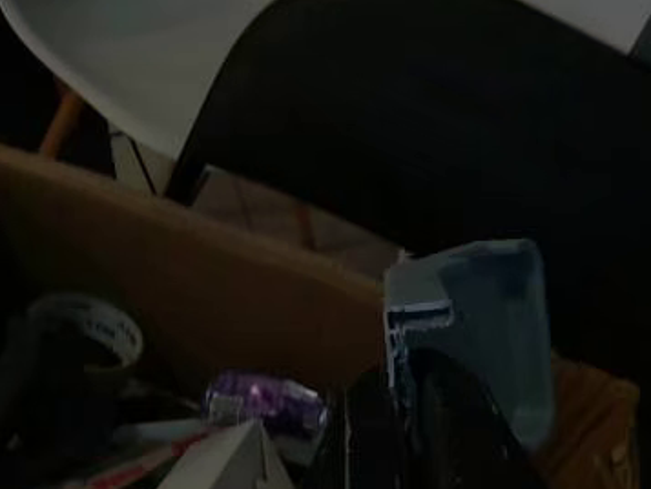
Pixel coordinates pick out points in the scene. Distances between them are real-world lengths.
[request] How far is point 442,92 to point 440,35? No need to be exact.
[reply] 3cm.
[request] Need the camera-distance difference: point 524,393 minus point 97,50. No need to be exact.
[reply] -73cm.
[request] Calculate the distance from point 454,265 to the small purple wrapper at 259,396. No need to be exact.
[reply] 36cm.
